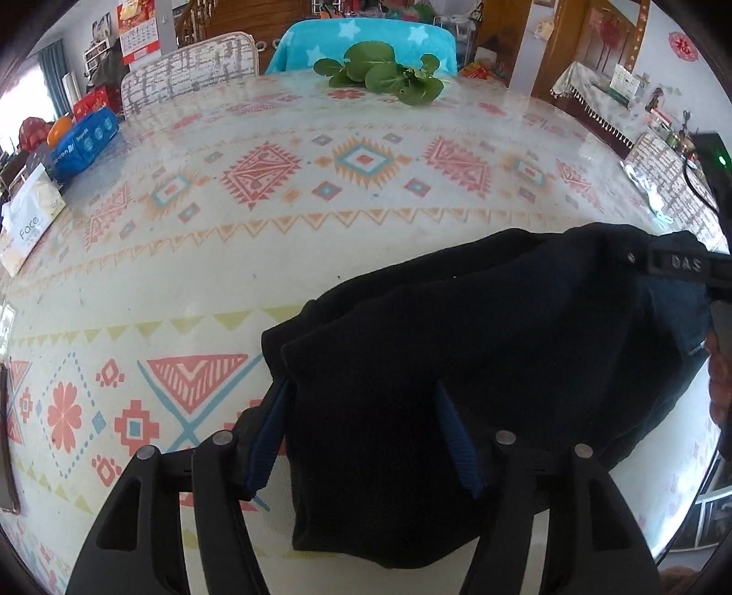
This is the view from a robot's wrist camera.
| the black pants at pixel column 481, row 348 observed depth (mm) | 123 |
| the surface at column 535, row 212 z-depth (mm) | 211 |
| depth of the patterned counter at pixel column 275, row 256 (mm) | 168 |
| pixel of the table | column 229, row 256 |
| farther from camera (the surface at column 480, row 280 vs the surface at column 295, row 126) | surface at column 295, row 126 |
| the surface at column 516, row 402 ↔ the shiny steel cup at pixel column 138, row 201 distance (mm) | no shiny steel cup in this image |
